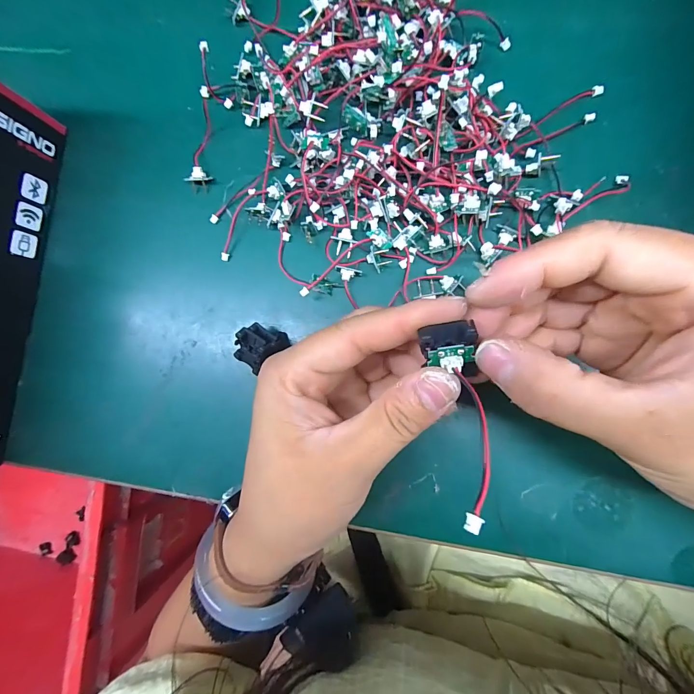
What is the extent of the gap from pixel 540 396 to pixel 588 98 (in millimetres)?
187

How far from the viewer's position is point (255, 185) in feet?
0.708

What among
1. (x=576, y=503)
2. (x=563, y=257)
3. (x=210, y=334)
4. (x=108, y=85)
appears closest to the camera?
(x=563, y=257)

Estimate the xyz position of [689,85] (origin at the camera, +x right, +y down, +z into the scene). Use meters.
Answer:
(0.181, -0.139, 0.184)

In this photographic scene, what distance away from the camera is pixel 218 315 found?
222mm

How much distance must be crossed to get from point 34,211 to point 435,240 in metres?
0.264

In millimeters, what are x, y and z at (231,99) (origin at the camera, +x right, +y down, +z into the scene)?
(-73, -156, 219)

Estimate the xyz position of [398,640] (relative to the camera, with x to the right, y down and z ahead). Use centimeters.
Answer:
(2.8, 16.0, 19.0)

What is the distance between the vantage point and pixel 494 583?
25.3cm

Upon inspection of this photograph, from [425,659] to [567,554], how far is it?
0.092 metres

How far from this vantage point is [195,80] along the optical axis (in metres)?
0.314

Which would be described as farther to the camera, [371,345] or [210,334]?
[210,334]

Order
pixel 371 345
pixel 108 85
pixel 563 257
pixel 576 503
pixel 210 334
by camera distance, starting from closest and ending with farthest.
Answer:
pixel 563 257 < pixel 371 345 < pixel 576 503 < pixel 210 334 < pixel 108 85

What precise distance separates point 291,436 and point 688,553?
215mm

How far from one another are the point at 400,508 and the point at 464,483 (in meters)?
0.038

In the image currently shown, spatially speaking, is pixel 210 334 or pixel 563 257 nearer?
pixel 563 257

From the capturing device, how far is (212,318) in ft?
0.729

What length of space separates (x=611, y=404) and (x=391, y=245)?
13.2 centimetres

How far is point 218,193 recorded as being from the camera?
0.226m

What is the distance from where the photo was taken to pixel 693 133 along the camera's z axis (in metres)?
0.183

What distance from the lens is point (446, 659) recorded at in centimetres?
17.9

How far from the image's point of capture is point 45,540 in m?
0.676
